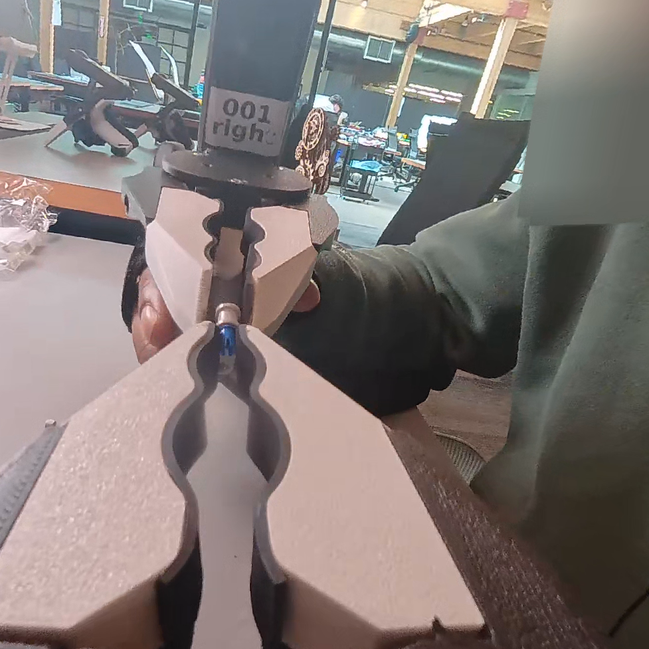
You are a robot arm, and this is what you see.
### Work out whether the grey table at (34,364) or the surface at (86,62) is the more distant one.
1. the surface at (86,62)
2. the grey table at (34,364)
1

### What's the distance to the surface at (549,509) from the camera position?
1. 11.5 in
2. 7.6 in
1

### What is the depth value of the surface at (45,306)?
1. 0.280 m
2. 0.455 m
2

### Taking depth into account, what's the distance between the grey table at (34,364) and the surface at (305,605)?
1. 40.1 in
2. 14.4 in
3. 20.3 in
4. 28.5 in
2

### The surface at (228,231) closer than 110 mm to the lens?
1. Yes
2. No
2

